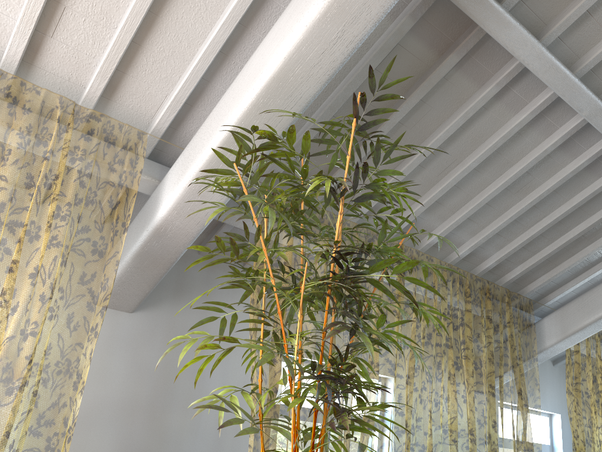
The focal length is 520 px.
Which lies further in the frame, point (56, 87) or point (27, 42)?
point (56, 87)

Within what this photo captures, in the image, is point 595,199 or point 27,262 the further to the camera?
point 27,262

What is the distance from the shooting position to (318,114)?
11.1 ft

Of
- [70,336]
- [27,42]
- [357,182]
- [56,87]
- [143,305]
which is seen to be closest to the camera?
[357,182]

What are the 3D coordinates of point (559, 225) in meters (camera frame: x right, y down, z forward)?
(2.41, -0.01, 4.85)

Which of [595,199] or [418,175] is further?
[595,199]

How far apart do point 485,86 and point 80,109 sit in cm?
814

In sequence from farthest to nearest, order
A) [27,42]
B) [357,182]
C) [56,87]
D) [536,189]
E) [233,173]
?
[536,189] > [56,87] > [27,42] > [233,173] > [357,182]

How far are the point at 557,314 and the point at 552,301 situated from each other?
1.14ft

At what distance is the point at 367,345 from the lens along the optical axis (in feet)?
5.94

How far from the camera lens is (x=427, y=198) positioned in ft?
13.7

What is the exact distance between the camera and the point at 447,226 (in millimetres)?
4479

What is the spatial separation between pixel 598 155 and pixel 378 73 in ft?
6.80

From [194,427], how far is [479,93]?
3.12 m

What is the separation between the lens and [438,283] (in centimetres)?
910

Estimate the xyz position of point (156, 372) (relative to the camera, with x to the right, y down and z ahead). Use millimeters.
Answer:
(-1043, 1056, 3769)

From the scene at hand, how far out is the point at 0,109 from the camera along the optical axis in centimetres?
928

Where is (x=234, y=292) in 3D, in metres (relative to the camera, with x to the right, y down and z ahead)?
(-0.55, 0.55, 4.31)

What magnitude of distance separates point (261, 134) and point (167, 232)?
1.42 m

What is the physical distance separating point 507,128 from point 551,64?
2.24 ft

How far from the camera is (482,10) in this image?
280 cm

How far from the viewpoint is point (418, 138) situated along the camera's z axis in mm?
3750

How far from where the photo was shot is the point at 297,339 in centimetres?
192
